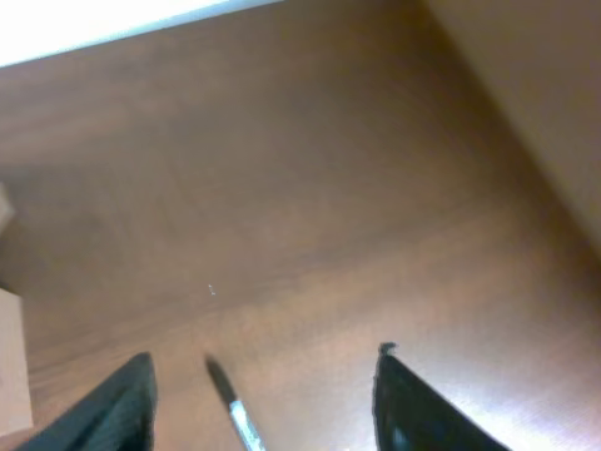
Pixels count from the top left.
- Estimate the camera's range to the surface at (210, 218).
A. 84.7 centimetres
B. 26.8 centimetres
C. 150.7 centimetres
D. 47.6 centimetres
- D.
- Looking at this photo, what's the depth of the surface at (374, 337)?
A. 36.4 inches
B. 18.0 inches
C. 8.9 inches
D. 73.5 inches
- B.
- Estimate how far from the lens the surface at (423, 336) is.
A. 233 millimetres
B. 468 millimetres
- B.
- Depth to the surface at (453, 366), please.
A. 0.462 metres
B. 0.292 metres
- A.
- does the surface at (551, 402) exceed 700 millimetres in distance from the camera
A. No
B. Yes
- A.
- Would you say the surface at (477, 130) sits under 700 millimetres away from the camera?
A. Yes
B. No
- A.
